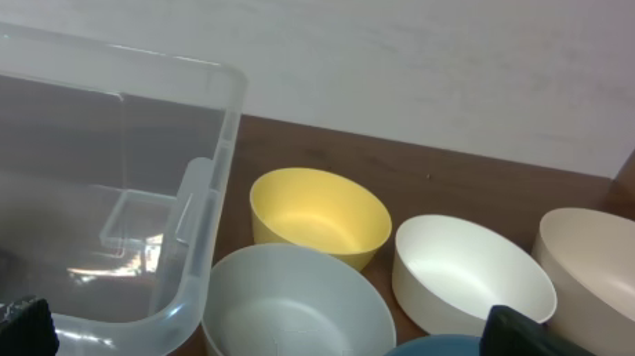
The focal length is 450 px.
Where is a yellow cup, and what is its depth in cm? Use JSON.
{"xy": [318, 213], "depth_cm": 42.1}
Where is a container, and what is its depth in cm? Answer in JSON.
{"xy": [91, 123], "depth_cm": 36.2}
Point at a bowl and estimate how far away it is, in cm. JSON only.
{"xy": [300, 333], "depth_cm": 30.3}
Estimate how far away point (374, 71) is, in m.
0.56
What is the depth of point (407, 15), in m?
0.53
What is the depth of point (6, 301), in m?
0.28
